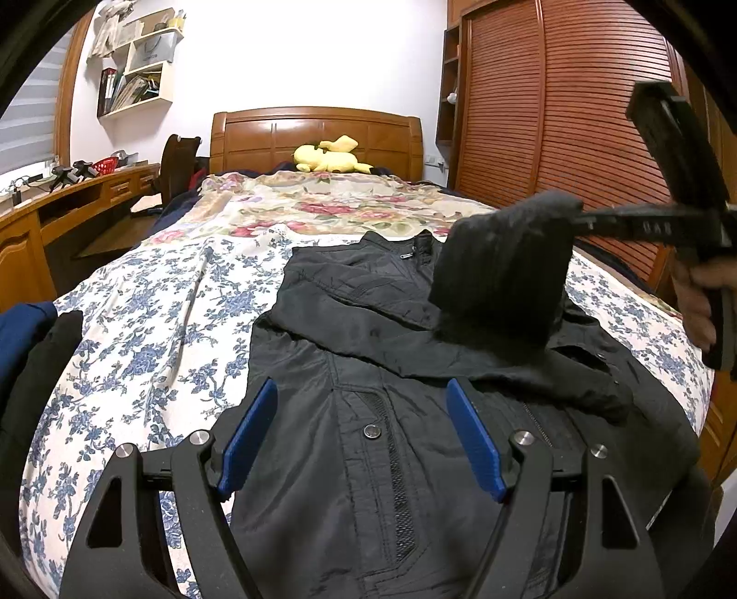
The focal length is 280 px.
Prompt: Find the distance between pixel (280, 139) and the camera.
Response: 150 centimeters.

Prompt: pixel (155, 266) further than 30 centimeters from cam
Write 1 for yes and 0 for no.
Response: 1

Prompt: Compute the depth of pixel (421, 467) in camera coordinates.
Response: 18 centimeters.

